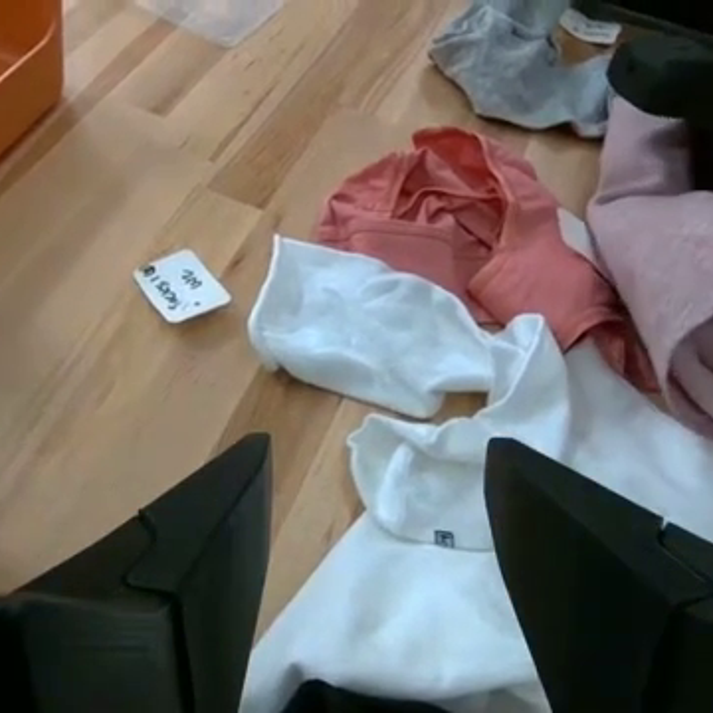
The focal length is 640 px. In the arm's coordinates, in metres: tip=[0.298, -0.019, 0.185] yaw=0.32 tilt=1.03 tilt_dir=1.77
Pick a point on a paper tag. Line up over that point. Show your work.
Paper tag: pixel (185, 294)
Spot straight below the gripper: (266, 679)
Error right in the picture ≈ -0.054 m
Error up in the picture ≈ 0.187 m
Picture right, in the arm's axes = (cos(yaw), sin(yaw)) = (cos(0.32), sin(0.32)) = (0.949, 0.315)
Picture up, in the arm's axes = (-sin(yaw), cos(yaw)) = (-0.315, 0.949)
Move = error right × picture right + error up × picture up = -0.054 × (0.949, 0.315) + 0.187 × (-0.315, 0.949) = (-0.110, 0.160) m
Goal = tip + move = (0.298, -0.019) + (-0.110, 0.160) = (0.188, 0.141) m
Distance to move = √((-0.110)² + 0.160²) = 0.194 m
Lined up to begin with (within 0.02 m)? 0.194 ≥ 0.02, so no
